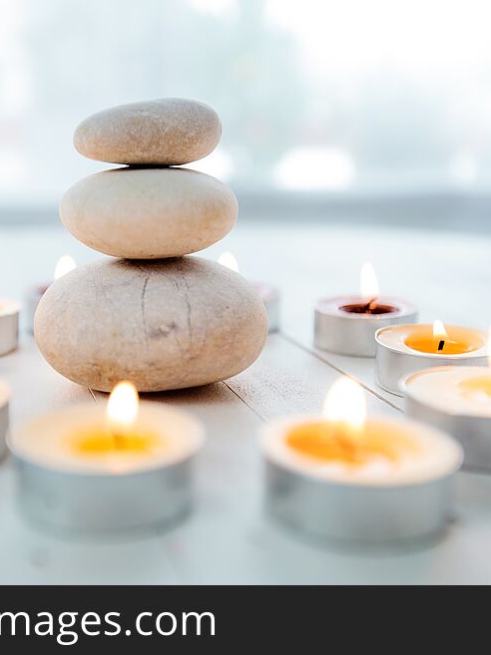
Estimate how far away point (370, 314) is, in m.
0.335
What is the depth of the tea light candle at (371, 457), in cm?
19.5
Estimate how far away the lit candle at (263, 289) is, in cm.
36.2
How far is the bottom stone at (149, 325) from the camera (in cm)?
27.0
